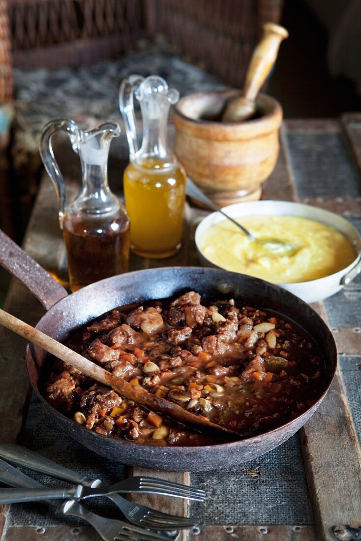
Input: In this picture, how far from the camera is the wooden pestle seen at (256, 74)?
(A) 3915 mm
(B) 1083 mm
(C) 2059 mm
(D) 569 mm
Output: (B)
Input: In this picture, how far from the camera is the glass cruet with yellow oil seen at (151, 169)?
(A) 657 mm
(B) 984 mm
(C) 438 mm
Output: (B)
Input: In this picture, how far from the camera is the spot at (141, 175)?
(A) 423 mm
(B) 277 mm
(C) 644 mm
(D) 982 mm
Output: (D)
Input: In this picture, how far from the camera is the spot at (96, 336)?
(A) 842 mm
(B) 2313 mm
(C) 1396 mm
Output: (A)
